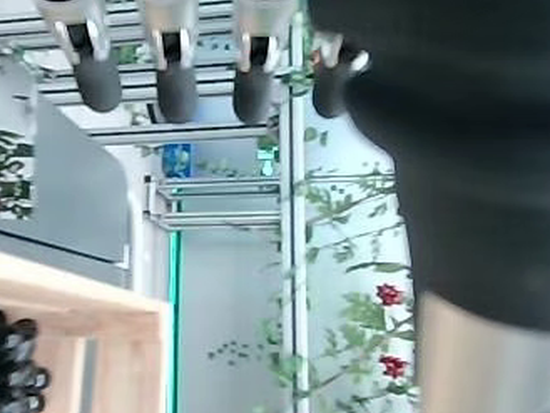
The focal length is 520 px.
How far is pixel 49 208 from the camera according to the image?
0.46 meters

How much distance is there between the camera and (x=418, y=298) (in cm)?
7.2

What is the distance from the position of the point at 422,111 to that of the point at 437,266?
0.064 ft

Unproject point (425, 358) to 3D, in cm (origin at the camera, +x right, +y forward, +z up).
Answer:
(2.1, 7.4, -2.2)

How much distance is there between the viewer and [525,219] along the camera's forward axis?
59 mm

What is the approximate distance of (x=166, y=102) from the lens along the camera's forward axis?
0.17m

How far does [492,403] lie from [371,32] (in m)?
0.05

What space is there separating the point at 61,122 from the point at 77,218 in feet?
0.31

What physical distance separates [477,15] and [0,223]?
0.41 meters

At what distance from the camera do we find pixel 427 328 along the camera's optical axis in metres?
0.07

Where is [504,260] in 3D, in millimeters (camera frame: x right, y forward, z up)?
(26, 62, -6)

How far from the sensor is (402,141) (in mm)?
65

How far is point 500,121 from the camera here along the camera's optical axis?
0.06 metres

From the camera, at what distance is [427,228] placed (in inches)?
2.65

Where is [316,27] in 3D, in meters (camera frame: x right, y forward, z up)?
(0.006, 0.077, 0.025)

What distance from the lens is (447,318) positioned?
68 millimetres
